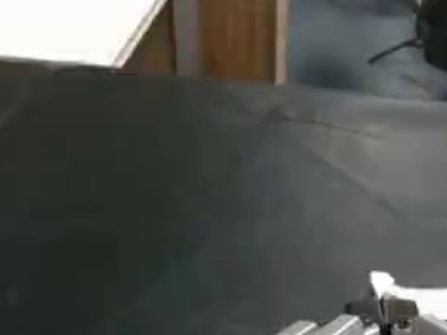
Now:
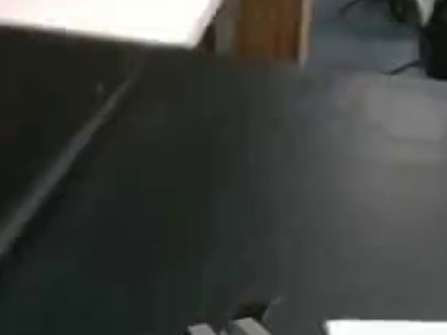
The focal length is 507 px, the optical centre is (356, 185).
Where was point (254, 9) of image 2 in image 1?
out of view
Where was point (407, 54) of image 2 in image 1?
[402, 32]
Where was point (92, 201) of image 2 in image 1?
out of view
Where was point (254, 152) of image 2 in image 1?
[177, 264]
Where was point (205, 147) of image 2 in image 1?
[91, 262]
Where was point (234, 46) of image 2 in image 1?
[200, 36]
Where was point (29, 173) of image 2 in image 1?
out of view
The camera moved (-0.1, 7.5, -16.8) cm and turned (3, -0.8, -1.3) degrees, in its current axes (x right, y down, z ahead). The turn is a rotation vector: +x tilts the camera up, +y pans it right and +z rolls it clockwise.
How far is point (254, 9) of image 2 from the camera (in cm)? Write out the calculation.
Match in image 1: out of view, so can't triangulate
Depth by eye ≈ 107.0 cm
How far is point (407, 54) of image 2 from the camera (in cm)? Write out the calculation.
Match in image 1: (402, 32)
Lens distortion: small
Corrected for the turn = (402, 32) rotated by (-3, 0.8, 1.3) degrees = (412, 61)
Disparity in y = 61 − 54 = 7 px, too small to triangulate
Depth by eye ≈ 292.4 cm
